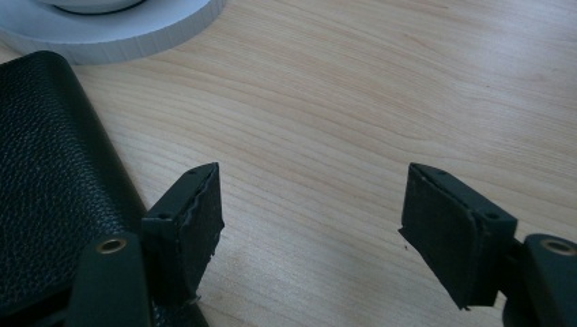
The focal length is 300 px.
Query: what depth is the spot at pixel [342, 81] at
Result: 188 millimeters.
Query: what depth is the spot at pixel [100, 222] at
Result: 114 millimeters.
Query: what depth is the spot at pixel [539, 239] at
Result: 64 millimeters.
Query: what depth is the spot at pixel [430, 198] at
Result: 83 millimeters.
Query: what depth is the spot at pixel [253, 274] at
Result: 122 millimeters.
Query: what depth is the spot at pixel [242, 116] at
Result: 168 millimeters.
